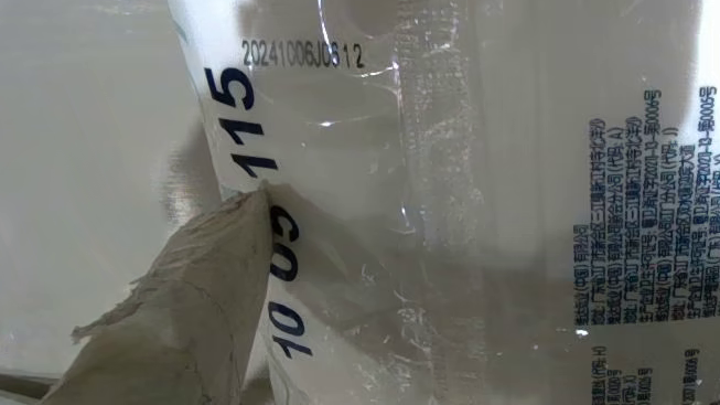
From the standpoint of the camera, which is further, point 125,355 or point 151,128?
point 151,128

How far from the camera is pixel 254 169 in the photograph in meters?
0.118

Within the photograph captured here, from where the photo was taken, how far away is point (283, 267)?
12.4 cm

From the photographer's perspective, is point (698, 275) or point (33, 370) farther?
point (33, 370)

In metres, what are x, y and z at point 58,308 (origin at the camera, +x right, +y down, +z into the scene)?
(-0.073, 0.027, 0.188)

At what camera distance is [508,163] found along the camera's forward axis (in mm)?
99

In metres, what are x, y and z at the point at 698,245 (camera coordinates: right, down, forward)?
(0.050, 0.006, 0.099)

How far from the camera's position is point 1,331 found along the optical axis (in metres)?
0.196

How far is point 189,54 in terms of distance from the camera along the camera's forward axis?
0.116 metres

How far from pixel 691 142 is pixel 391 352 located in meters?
0.059

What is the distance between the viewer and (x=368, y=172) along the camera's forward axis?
4.24 inches

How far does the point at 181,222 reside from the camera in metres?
0.166

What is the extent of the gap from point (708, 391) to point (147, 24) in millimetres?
124

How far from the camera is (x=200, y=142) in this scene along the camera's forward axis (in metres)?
0.157

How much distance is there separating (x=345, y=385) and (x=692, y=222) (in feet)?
0.219

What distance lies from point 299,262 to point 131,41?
0.061 meters
